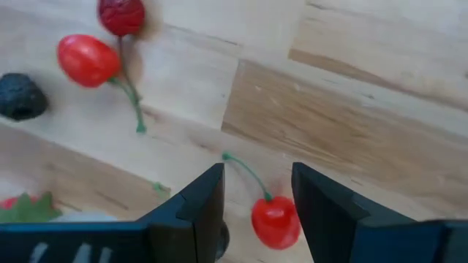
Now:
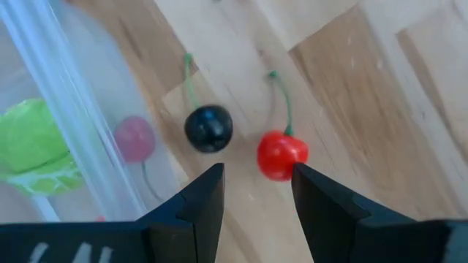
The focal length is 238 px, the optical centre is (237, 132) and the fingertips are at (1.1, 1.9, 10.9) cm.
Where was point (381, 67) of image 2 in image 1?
[300, 88]
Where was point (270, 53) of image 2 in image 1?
[210, 141]
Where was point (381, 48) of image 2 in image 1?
[287, 75]
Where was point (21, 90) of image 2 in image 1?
out of view
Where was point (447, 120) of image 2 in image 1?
[395, 86]
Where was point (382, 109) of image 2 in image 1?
[332, 117]
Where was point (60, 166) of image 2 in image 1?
out of view
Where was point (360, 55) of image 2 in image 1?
[275, 92]
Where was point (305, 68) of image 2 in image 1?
[243, 132]
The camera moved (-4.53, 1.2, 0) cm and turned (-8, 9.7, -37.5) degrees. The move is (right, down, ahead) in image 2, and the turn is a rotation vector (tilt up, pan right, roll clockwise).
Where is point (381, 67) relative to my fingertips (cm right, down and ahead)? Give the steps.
Same point in image 1: (300, 88)
Lens distortion: small
Without the rotation = (300, 88) rotated by (8, -9.7, 37.5) degrees = (286, 92)
Parallax in x = 286 - 381 = -95 px
Pixels from centre = 286 - 237 = 49 px
Depth = (focal length × move right - pixels from centre × move ahead) / parallax = (238 × (-4.53) - 49 × 0) / (-95) = (-1078.14 - 0) / (-95) = -1078.14 / (-95) = 11.3 cm
Right of the camera = (x - centre x) × depth / focal length = (381 - 237) × 11.3 / 238 = 6.8 cm
Down from the camera = (y - centre y) × depth / focal length = (67 - 132) × 11.3 / 238 = -3.1 cm
Offset = (right, down, depth) - fingertips = (6.8, -3.1, 11.3) - (1.1, 1.9, 10.9) = (5.7, -5.0, 0.4) cm
If I closed now, would that point be between the fingertips? no
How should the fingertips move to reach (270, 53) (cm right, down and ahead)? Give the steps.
Same point in image 1: (210, 141)
Lens distortion: small
Without the rotation = (210, 141) rotated by (8, -9.7, 37.5) degrees = (181, 77)
Parallax in x = 181 - 270 = -89 px
Pixels from centre = 181 - 237 = -56 px
Depth = (focal length × move right - pixels from centre × move ahead) / parallax = (238 × (-4.53) - (-56) × 0) / (-89) = (-1078.14 - 0) / (-89) = -1078.14 / (-89) = 12.1 cm
Right of the camera = (x - centre x) × depth / focal length = (270 - 237) × 12.1 / 238 = 1.7 cm
Down from the camera = (y - centre y) × depth / focal length = (53 - 132) × 12.1 / 238 = -4.0 cm
Offset = (right, down, depth) - fingertips = (1.7, -4.0, 12.1) - (1.1, 1.9, 10.9) = (0.6, -5.9, 1.2) cm
If I closed now, would that point be between the fingertips? no
